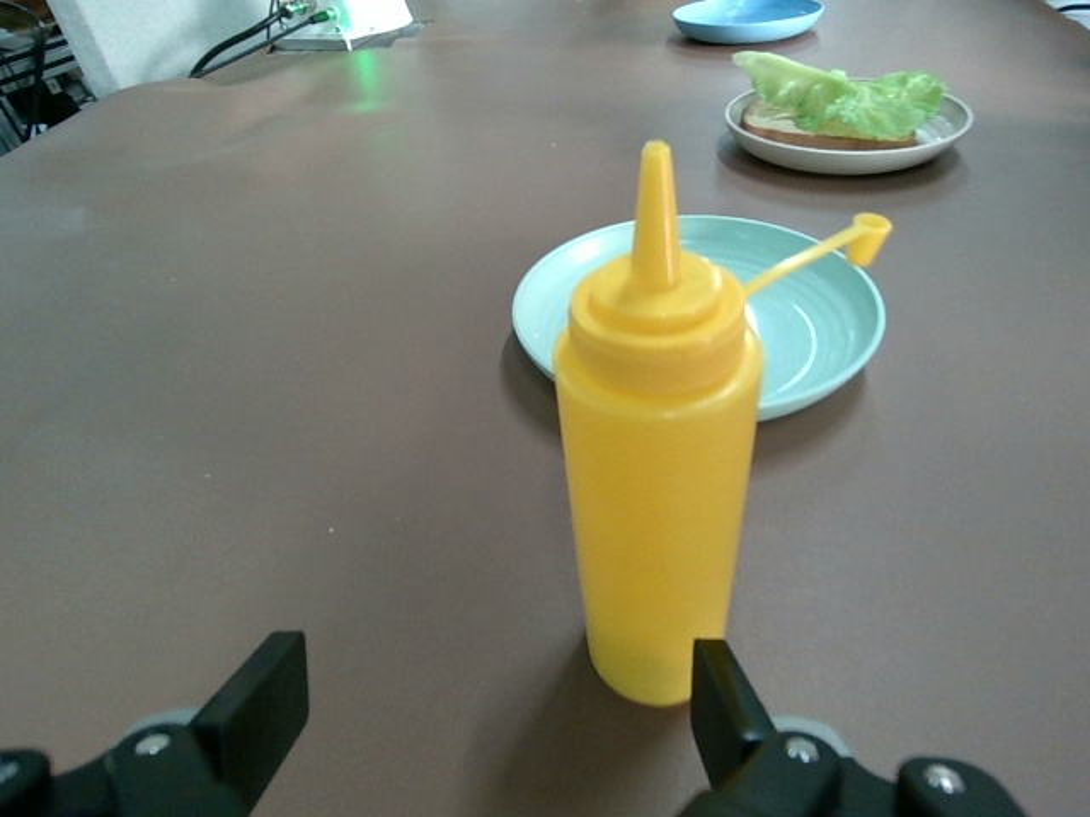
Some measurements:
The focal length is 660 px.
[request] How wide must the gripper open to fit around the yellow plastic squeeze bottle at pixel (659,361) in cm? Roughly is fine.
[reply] 4 centimeters.
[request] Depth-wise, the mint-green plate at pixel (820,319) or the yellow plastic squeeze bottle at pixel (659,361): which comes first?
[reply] The yellow plastic squeeze bottle.
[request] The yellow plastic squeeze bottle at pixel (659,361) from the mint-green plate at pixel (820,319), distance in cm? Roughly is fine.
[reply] 27 centimeters.
